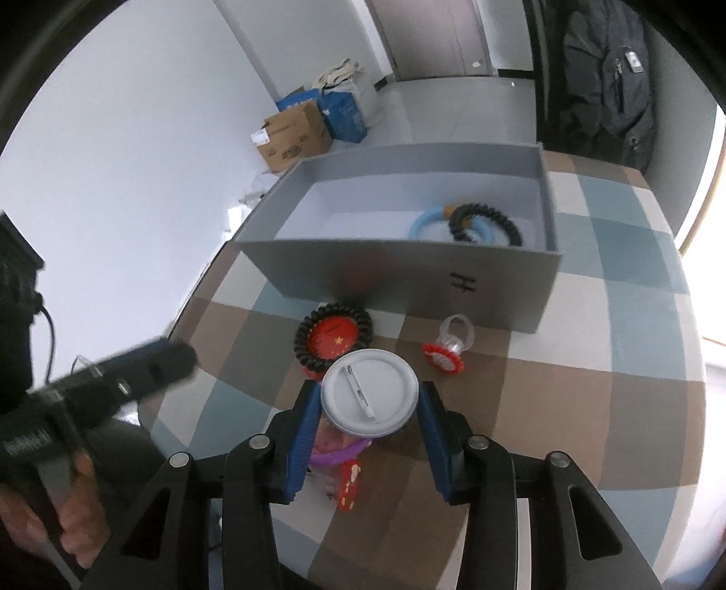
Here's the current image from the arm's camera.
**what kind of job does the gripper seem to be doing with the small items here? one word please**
tidying

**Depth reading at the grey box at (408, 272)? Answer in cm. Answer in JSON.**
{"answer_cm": 12.9}

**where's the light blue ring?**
it's inside the open container on the table, next to a black coiled band.

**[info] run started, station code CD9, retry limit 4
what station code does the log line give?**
CD9

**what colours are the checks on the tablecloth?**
brown, blue and white

